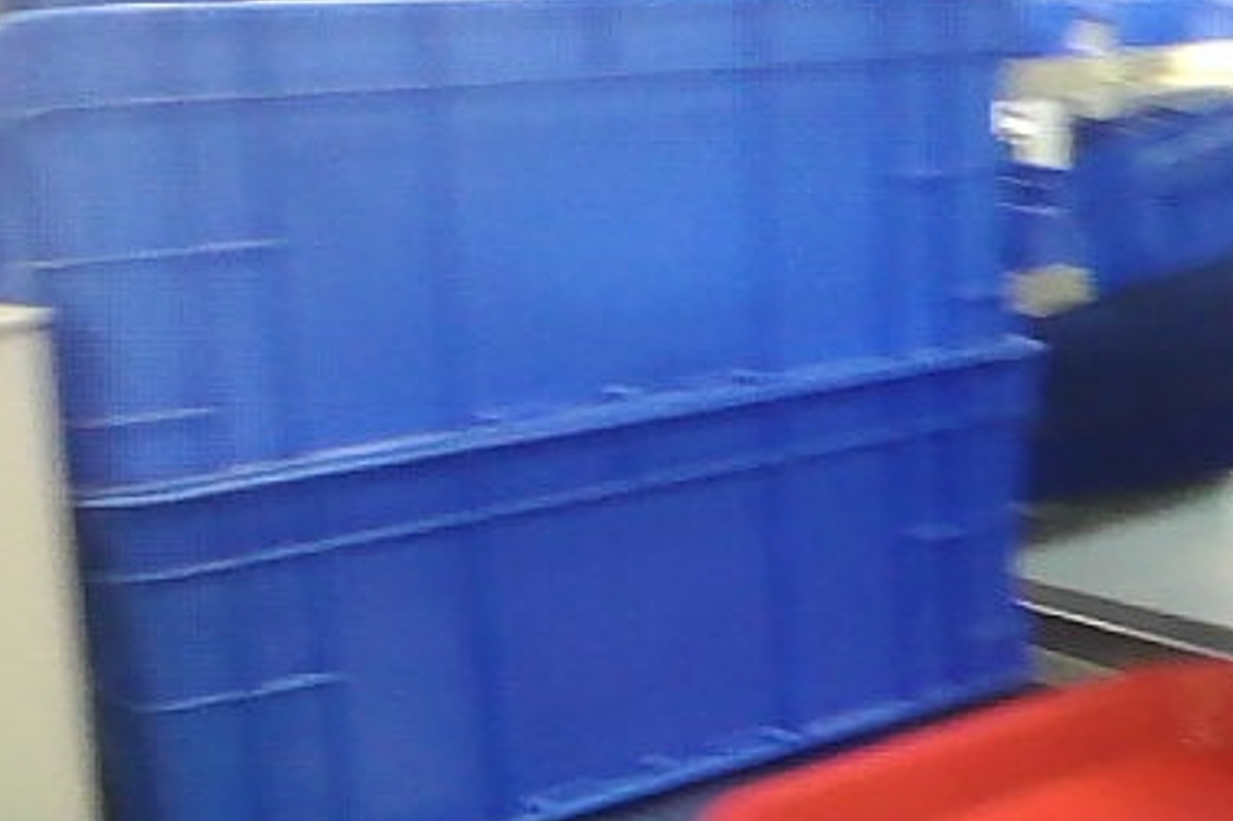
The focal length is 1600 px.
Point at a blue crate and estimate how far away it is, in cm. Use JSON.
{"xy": [407, 652], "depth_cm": 61.2}
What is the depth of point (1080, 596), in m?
0.834
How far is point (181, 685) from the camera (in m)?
0.575
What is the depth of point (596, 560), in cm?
64.6
